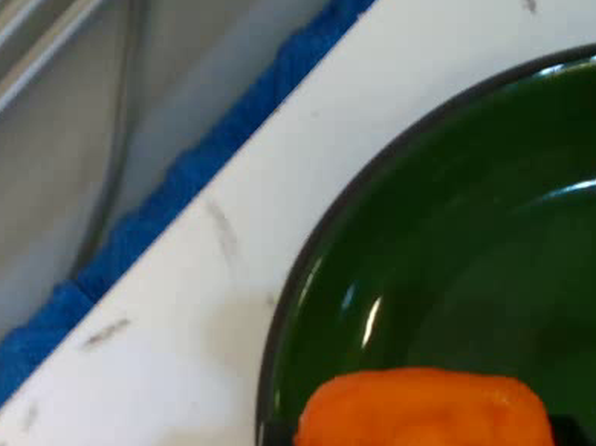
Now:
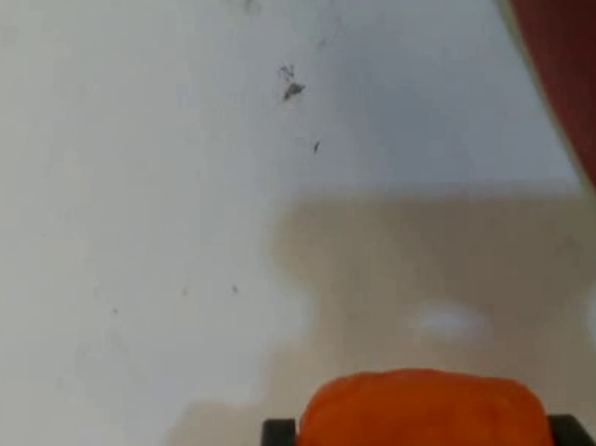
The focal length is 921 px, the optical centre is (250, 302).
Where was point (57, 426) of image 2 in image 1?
out of view
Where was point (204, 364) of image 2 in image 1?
out of view
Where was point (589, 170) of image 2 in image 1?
out of view
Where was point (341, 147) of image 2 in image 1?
out of view
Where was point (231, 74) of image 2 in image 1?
out of view
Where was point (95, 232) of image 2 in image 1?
out of view
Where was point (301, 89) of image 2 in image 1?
out of view
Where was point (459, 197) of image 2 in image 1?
out of view
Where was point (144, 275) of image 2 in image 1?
out of view
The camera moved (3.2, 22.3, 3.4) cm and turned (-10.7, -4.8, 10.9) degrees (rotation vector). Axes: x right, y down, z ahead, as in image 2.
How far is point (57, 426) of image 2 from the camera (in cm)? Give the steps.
Same point in image 1: out of view, so can't triangulate
Depth by eye ≈ 29.5 cm
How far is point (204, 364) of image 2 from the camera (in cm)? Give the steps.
Same point in image 1: out of view, so can't triangulate
Depth by eye ≈ 27.7 cm
